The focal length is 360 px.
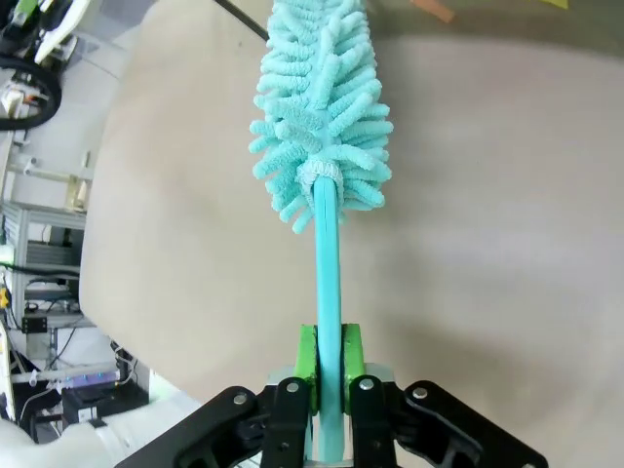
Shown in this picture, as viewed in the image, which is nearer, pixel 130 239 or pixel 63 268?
pixel 130 239

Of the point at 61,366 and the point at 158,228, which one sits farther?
the point at 61,366

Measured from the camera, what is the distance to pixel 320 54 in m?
0.157

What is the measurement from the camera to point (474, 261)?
24.1 centimetres

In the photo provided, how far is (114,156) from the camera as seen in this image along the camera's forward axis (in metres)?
0.598

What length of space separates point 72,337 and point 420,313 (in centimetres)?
230.5

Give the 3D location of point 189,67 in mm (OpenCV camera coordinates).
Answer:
(-167, -264, 473)

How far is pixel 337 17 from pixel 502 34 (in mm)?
170

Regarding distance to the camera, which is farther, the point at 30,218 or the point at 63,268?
the point at 63,268

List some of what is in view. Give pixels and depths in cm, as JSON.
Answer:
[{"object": "duster", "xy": [322, 107], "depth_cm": 15.1}]

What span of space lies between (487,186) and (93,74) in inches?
131.24

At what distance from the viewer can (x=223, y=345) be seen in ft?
1.276

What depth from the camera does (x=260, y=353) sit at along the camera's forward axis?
1.165 feet

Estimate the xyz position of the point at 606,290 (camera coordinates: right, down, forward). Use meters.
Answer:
(0.211, 0.032, 0.177)

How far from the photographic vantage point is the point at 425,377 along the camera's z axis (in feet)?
0.835

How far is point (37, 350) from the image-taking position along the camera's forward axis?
1.679 meters

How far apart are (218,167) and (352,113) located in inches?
11.54

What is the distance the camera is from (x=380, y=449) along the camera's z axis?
0.239ft
